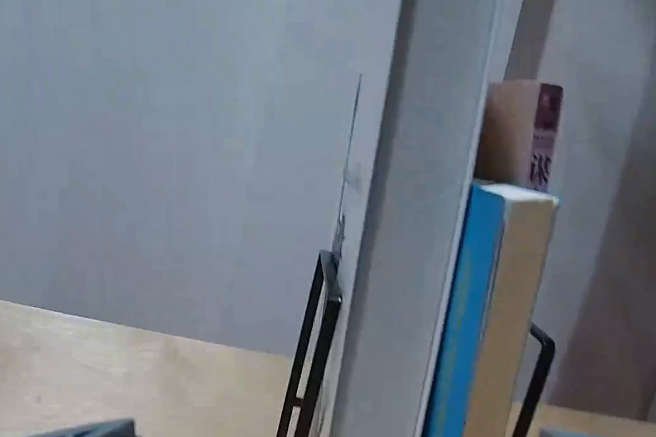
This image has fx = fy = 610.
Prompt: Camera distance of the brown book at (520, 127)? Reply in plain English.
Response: Estimated at 26.7 cm.

